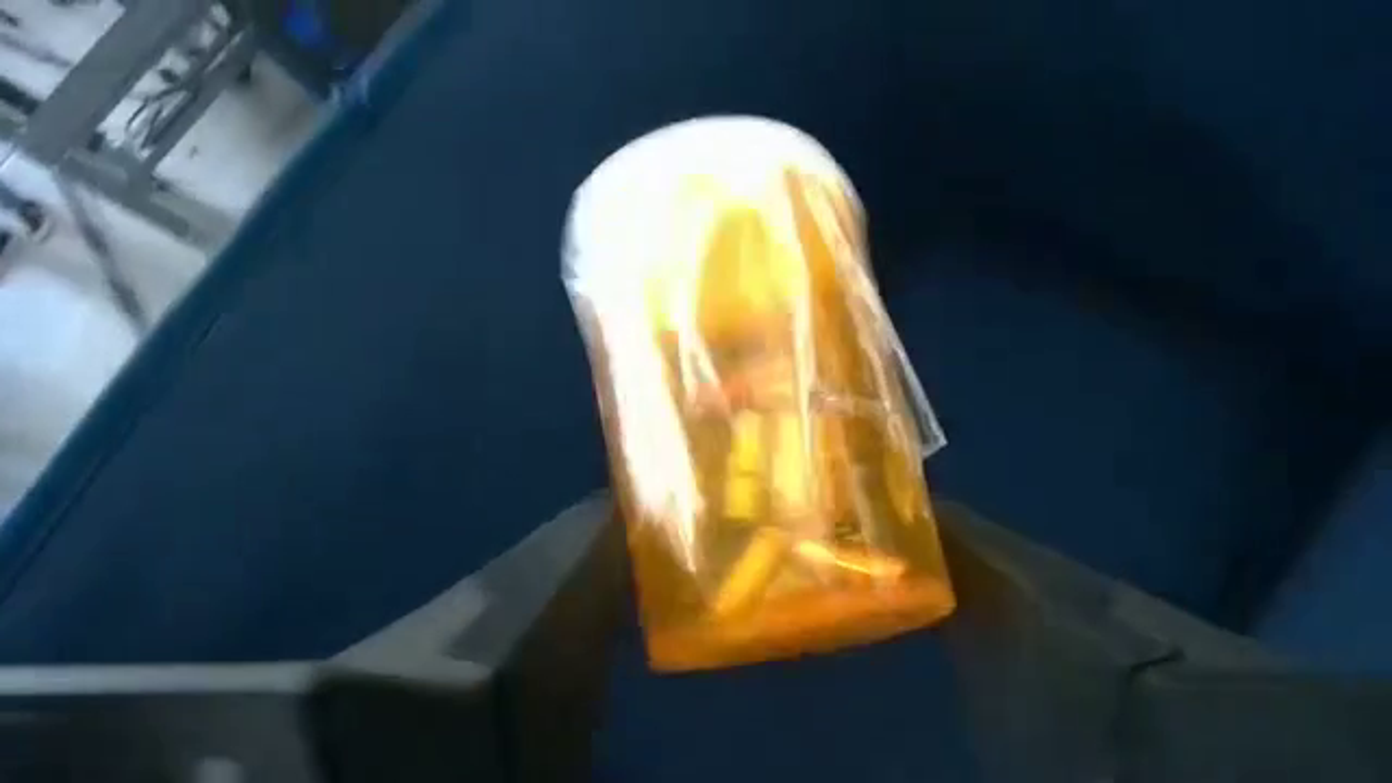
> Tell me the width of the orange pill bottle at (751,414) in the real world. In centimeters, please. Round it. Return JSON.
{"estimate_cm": 4}
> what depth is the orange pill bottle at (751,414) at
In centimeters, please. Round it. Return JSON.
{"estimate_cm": 9}
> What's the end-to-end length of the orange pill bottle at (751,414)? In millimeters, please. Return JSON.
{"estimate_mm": 77}
